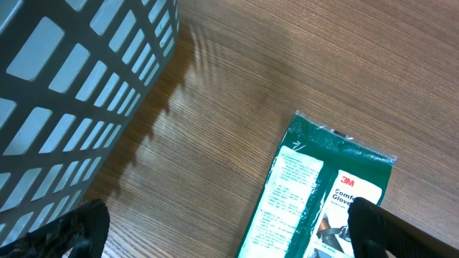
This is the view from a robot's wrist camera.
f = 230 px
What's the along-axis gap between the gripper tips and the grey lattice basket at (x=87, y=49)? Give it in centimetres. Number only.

5.7

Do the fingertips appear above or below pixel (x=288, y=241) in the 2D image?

above

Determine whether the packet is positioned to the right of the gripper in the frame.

yes

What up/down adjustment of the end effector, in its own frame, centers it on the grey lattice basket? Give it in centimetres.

5.7 up

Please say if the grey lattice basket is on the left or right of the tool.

left

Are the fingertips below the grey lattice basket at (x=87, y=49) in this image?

yes

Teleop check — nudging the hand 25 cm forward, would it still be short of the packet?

no

